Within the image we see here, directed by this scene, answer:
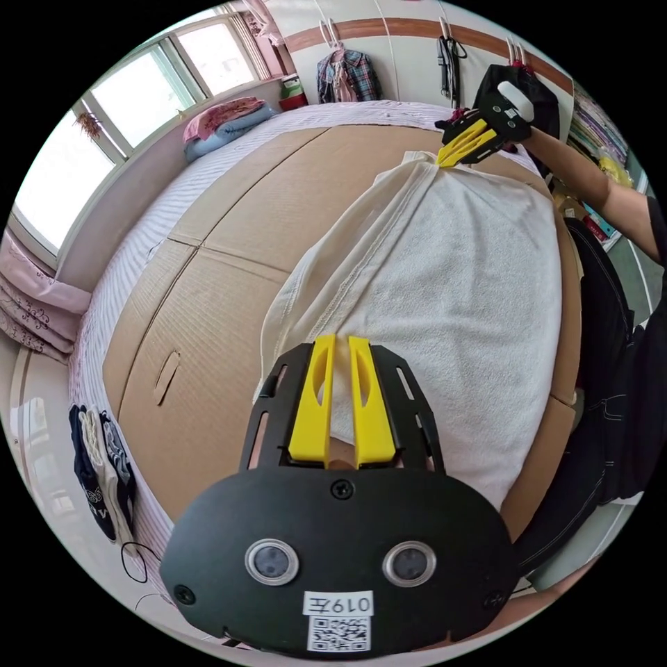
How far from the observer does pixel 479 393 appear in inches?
10.20

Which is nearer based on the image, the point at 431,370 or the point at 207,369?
the point at 431,370

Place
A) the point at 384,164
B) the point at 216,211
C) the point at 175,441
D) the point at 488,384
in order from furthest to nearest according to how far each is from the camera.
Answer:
the point at 216,211
the point at 384,164
the point at 175,441
the point at 488,384

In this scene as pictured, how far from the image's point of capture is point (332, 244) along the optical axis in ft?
1.262

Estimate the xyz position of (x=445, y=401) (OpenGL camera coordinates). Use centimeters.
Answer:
(17.0, -10.1, -26.8)

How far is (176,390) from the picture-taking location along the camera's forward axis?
38.5cm

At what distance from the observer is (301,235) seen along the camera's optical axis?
44.5 centimetres

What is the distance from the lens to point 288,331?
1.140 feet

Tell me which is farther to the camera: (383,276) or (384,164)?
(384,164)

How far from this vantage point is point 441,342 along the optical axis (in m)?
0.297

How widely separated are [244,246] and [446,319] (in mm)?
534

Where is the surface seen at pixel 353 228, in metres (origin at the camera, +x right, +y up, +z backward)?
(0.038, 0.246, -0.398)

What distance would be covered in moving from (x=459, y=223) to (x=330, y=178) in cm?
42.8

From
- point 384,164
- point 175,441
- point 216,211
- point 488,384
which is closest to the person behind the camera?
point 488,384

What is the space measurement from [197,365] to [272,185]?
0.665 metres

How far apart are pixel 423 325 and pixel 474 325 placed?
97 mm

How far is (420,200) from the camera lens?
15.51 inches

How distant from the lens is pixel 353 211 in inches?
16.34

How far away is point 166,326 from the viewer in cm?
46.3

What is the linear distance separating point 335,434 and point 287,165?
96.3 cm

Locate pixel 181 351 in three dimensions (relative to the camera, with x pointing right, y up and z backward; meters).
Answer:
(-0.408, -0.036, -0.418)

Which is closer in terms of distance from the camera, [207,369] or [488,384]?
[488,384]

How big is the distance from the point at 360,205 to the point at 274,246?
0.792ft
